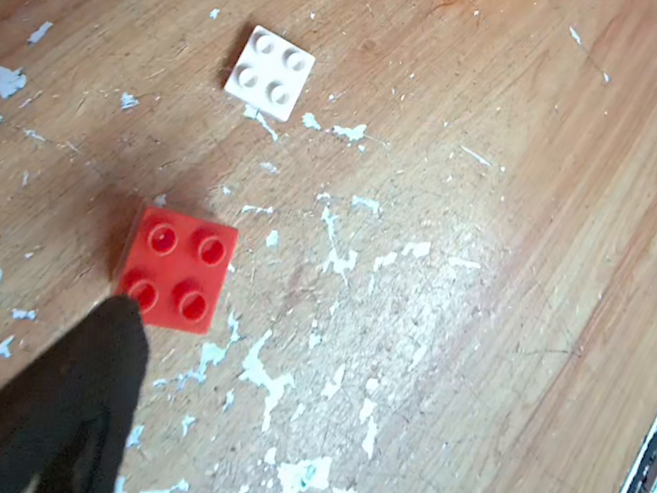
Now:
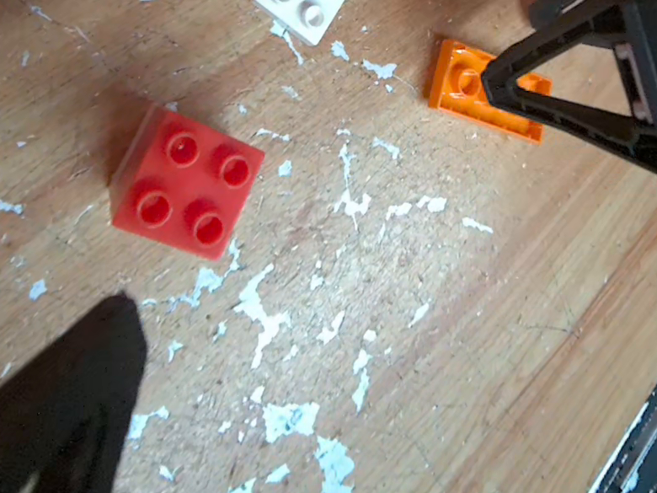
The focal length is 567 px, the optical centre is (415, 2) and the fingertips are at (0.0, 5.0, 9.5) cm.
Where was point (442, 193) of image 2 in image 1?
[426, 238]
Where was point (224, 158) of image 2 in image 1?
[201, 241]
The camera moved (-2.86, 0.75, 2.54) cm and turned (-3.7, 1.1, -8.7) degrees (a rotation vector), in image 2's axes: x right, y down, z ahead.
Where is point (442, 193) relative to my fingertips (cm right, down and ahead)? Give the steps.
In image 1: (426, 238)
Lens distortion: small
With the camera's turn undone = (426, 238) rotated by (3.7, -1.1, 8.7) degrees = (383, 194)
Shift in x = 383 - 442 = -59 px
Pixels from centre = 383 - 415 = -32 px
Depth = (focal length · move right - pixels from centre · move ahead) / shift = (567 · (-2.86) - (-32) · 2.54) / (-59) = (-1621.62 - (-81.28)) / (-59) = -1540.34 / (-59) = 26.1 cm
Right of the camera ≈ 1.3 cm
Down from the camera ≈ 8.2 cm
Offset = (right, down, depth) - fingertips = (1.3, 8.2, 26.1) - (0.0, 5.0, 9.5) = (1.3, 3.2, 16.6) cm
Between the fingers? no
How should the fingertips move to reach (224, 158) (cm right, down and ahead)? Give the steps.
In image 1: (201, 241)
Lens distortion: small
With the camera's turn undone = (201, 241) rotated by (3.7, -1.1, 8.7) degrees = (163, 166)
Shift in x = 163 - 224 = -61 px
Pixels from centre = 163 - 415 = -252 px
Depth = (focal length · move right - pixels from centre · move ahead) / shift = (567 · (-2.86) - (-252) · 2.54) / (-61) = (-1621.62 - (-640.08)) / (-61) = -981.54 / (-61) = 16.1 cm
Right of the camera ≈ -5.4 cm
Down from the camera ≈ 4.2 cm
Offset = (right, down, depth) - fingertips = (-5.4, 4.2, 16.1) - (0.0, 5.0, 9.5) = (-5.4, -0.8, 6.6) cm
Between the fingers? no
